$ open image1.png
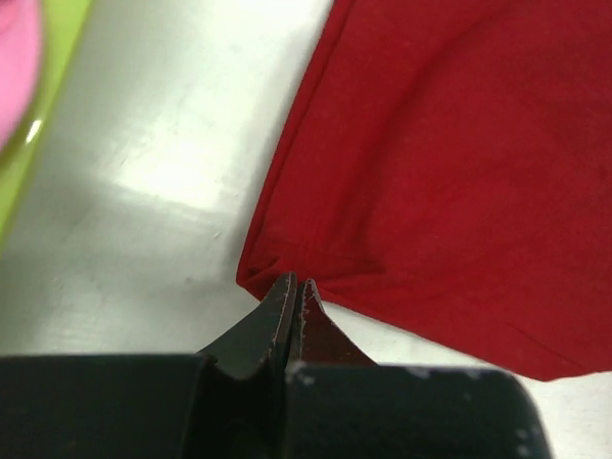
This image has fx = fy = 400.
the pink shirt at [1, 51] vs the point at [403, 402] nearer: point at [403, 402]
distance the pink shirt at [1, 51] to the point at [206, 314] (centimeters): 11.6
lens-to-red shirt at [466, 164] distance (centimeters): 21.0
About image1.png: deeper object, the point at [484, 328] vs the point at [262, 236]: point at [484, 328]
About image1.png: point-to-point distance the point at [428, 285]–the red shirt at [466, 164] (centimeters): 6.7
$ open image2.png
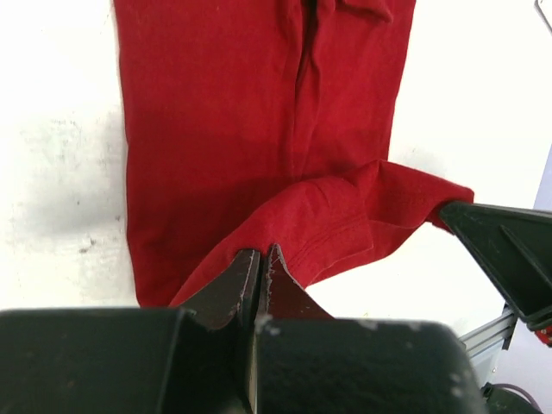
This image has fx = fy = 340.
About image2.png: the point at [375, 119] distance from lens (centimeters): 30.1
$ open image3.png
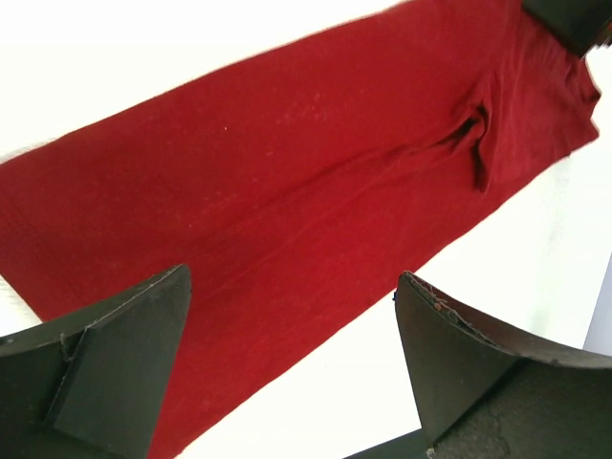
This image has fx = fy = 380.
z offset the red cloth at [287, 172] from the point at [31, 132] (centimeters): 8.1
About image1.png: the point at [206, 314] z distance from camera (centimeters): 16.8
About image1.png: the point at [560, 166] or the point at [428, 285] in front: point at [428, 285]
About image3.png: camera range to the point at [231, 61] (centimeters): 23.6
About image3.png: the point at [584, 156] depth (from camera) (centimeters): 54.1
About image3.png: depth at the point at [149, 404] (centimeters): 11.2
